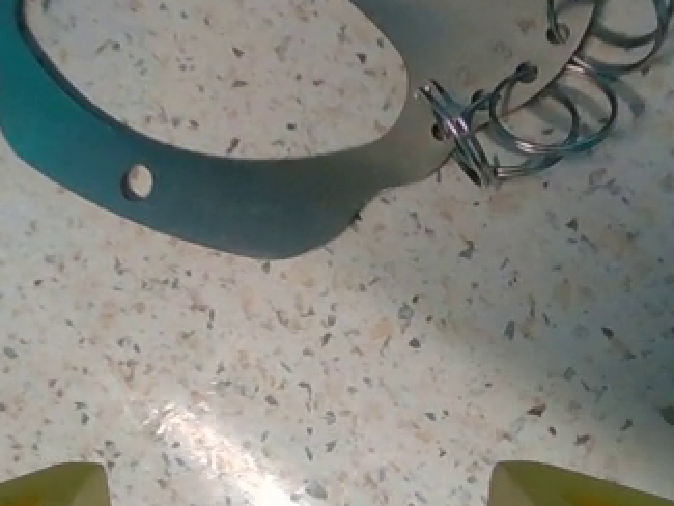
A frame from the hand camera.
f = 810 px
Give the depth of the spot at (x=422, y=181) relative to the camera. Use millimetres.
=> 166 mm.
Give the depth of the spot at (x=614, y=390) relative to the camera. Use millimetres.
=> 150 mm.
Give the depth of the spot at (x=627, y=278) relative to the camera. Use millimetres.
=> 150 mm.
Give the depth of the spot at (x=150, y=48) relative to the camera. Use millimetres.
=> 195 mm.
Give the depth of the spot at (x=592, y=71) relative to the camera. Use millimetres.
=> 153 mm.
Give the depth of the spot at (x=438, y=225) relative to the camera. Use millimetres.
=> 164 mm.
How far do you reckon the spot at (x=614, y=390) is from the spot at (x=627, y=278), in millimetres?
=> 20 mm.
